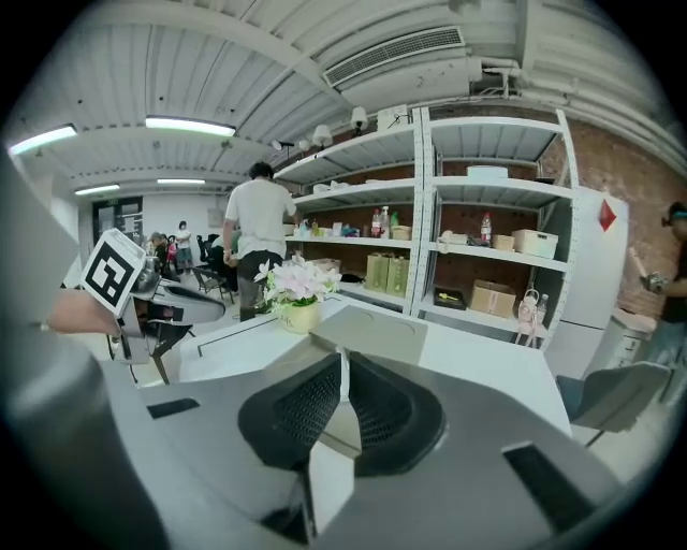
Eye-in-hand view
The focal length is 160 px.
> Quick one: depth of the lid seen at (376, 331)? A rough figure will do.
0.4 meters
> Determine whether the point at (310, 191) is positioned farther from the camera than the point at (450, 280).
yep
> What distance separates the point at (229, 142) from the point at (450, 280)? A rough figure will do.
3.5 meters
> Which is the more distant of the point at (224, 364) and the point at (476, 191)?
the point at (476, 191)
